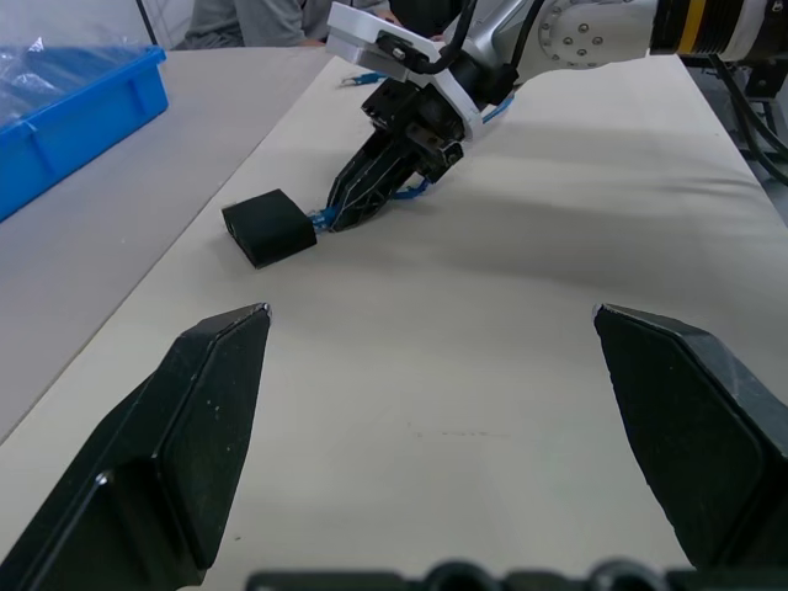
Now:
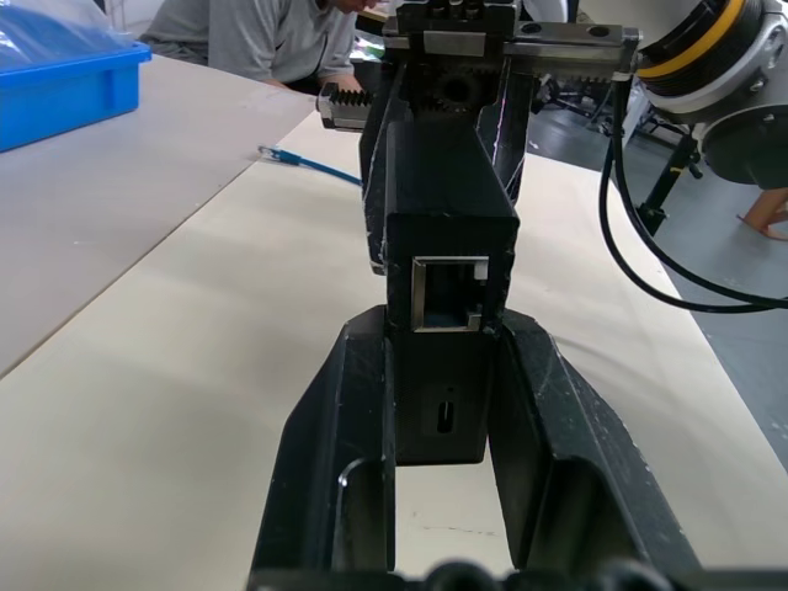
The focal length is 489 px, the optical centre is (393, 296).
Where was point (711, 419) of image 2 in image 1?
[768, 287]
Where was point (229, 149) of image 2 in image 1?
[250, 122]
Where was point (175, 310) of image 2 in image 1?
[202, 281]
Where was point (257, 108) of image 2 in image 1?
[277, 75]
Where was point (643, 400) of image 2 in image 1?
[681, 281]
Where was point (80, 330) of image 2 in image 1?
[128, 313]
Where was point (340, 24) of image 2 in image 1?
out of view
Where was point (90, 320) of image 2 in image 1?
[135, 303]
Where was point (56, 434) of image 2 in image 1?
[112, 398]
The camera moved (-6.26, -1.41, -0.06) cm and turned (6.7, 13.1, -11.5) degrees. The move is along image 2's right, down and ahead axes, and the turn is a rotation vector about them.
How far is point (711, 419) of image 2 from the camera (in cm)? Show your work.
Match in image 1: (768, 287)
Lens distortion: too large to triangulate
Estimated depth ≈ 29.8 cm
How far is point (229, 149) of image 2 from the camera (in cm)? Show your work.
Match in image 1: (250, 122)
Lens distortion: small
With the camera's turn undone = (250, 122) rotated by (-6.7, -13.1, 11.5) degrees = (162, 134)
Disparity in x = 162 - 229 = -67 px
Pixels from centre = 162 - 393 = -231 px
Depth = (focal length · move right - pixels from centre · move ahead) / disparity = (489 · (-6.26) - (-231) · (-0.06)) / (-67) = (-3061.14 - 13.86) / (-67) = -3075 / (-67) = 45.9 cm
